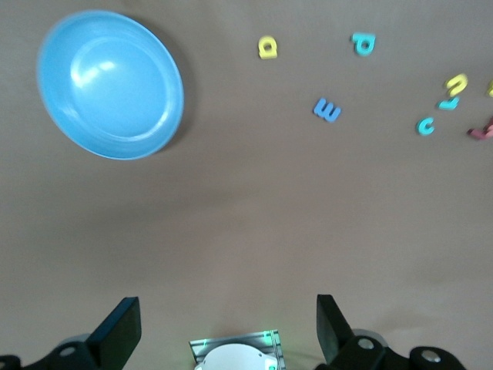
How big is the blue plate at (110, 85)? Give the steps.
Physical size ≈ 19.4 cm
Opposite edges: (63, 132), (156, 38)
Size in the image = √((156 − 63)² + (132 − 38)²) = 132 px
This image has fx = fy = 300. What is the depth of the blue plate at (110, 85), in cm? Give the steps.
Depth = focal length × physical size ÷ size in the image = 300 × 19.4 ÷ 132 = 44.1 cm
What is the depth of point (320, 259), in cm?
56.0
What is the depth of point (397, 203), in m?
0.515
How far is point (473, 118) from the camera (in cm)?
45.8
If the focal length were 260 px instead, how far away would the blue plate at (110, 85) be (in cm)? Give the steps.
Depth = focal length × physical size ÷ size in the image = 260 × 19.4 ÷ 132 = 38.2 cm
